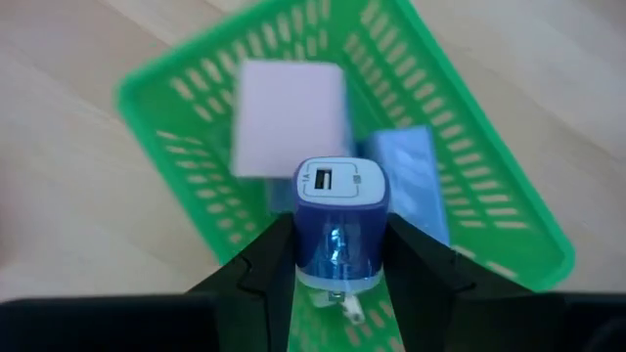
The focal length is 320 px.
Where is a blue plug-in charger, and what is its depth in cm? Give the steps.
Pixel: (339, 184)
Endpoints: (341, 157), (341, 292)
Apparent span = 292 − 157 = 135 px
True span ≈ 4.1 cm
Depth = focal length × true span ÷ apparent span = 320 × 4.1 ÷ 135 = 9.7 cm
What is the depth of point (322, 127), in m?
0.117
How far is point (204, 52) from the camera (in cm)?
11.7
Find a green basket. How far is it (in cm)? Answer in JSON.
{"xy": [368, 35], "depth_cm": 14.0}
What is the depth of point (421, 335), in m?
0.074
